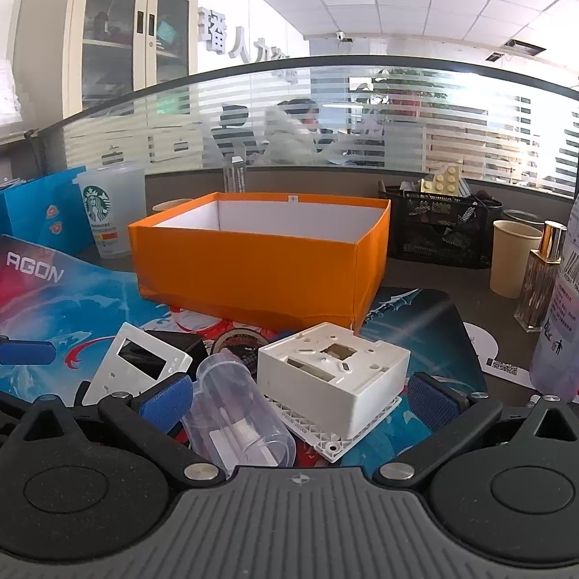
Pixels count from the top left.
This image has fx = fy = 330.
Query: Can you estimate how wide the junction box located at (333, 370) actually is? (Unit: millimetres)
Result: 103 millimetres
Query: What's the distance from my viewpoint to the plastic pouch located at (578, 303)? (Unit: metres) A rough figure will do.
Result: 0.19 metres
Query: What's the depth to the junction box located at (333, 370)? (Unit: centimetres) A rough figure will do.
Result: 21 centimetres
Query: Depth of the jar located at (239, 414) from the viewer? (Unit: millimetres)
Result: 185 millimetres
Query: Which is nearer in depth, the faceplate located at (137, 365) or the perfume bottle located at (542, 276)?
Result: the faceplate
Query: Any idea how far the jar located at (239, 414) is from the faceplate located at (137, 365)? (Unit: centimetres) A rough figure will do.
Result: 10 centimetres
